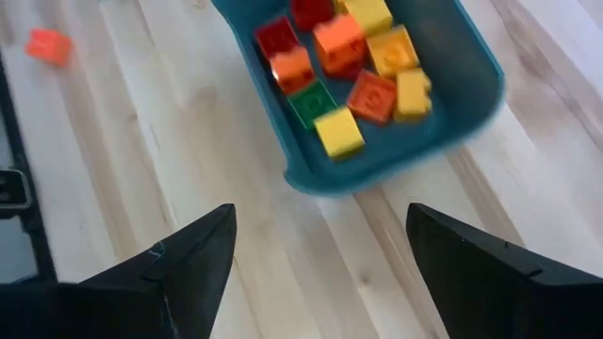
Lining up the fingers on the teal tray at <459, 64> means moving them 0.098m right and 0.048m up.
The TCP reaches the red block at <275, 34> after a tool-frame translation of 0.032m left, 0.070m up and 0.198m forward.
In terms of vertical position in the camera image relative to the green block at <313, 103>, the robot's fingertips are further down.
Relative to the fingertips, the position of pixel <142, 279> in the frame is lower.
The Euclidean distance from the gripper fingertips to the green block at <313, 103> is 0.169m.
